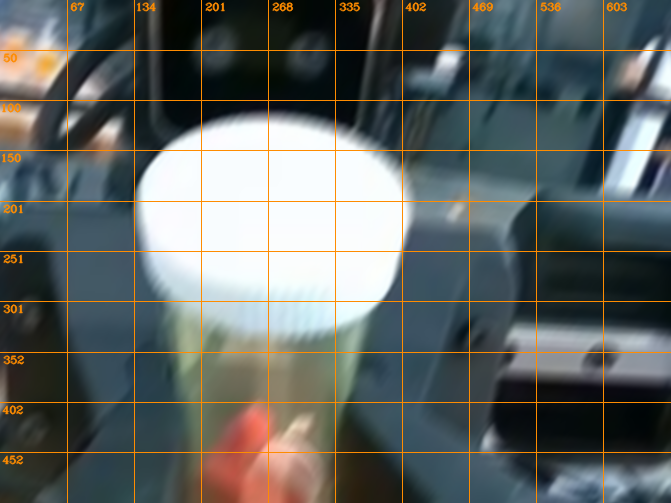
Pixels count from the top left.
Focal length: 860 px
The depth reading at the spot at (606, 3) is 540.1 cm.
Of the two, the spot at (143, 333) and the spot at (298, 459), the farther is the spot at (143, 333).
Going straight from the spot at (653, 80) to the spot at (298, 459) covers 472.3 cm.
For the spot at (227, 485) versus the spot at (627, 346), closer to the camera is the spot at (227, 485).
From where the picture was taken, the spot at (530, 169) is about 557.1 cm away.
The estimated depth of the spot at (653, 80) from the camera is 448.4 cm.
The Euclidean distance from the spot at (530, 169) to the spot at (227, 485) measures 562.7 cm.
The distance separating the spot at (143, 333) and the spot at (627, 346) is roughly 9.7 cm.
